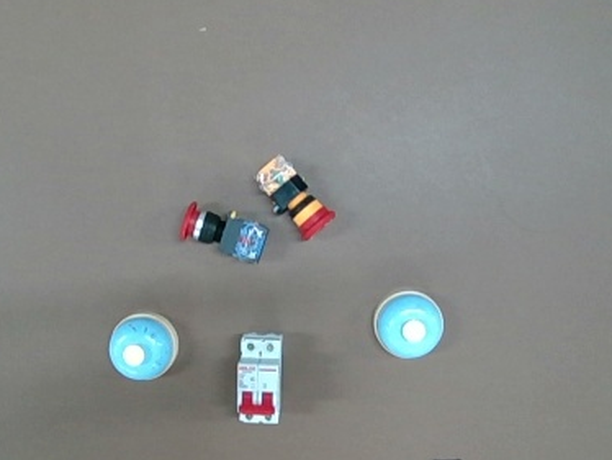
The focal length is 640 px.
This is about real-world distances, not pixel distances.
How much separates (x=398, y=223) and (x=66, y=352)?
1.133 feet

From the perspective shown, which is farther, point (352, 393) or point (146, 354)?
point (352, 393)

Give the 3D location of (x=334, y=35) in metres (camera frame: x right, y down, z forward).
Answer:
(0.026, -0.181, 0.593)

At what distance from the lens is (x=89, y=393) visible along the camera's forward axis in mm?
610

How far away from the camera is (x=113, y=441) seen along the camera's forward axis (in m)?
0.612

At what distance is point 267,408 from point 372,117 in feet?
0.924

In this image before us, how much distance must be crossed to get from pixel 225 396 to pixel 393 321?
0.180 m

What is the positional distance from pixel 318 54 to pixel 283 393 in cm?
32.3

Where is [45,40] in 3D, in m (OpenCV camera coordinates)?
(-0.248, -0.181, 0.596)

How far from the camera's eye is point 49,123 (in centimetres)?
59.9

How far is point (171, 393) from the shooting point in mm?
610

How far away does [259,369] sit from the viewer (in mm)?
545

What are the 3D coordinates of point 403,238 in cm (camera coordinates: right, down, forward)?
(9.1, 0.8, 60.2)

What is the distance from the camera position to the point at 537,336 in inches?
23.76

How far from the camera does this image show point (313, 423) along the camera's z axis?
0.610m

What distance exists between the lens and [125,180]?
60.1cm

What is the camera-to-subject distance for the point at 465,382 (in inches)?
23.88

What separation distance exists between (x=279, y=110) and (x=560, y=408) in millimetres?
390

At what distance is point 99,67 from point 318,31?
21.0 centimetres

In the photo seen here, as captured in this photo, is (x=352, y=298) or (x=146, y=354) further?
(x=352, y=298)
